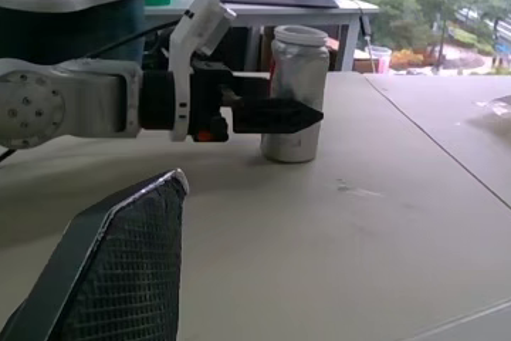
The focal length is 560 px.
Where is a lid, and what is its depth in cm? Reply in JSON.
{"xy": [293, 34], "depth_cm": 46.7}
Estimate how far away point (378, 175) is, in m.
0.47
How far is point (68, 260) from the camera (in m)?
0.07
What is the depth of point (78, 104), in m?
0.39
